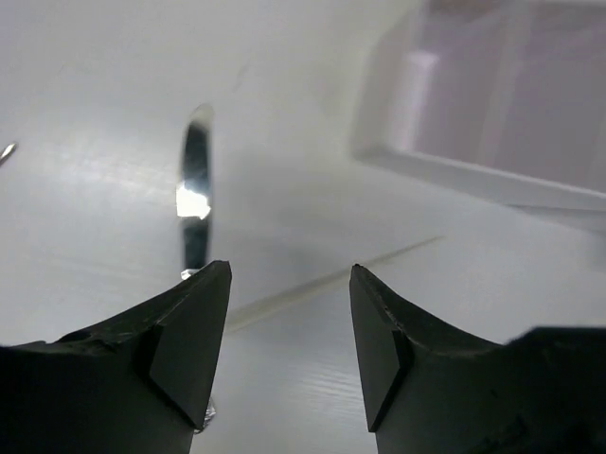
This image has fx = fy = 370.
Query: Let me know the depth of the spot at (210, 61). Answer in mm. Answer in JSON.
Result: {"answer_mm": 257}
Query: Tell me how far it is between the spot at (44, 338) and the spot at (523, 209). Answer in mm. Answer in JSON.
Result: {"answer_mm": 362}
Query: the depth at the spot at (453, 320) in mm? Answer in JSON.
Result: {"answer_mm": 312}
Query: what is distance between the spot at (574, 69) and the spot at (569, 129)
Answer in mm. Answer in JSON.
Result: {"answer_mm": 31}
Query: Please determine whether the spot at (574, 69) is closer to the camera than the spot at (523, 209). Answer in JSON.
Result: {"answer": true}
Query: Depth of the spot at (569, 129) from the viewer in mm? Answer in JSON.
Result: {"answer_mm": 196}
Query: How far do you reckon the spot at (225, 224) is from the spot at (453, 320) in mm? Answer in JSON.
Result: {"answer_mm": 204}
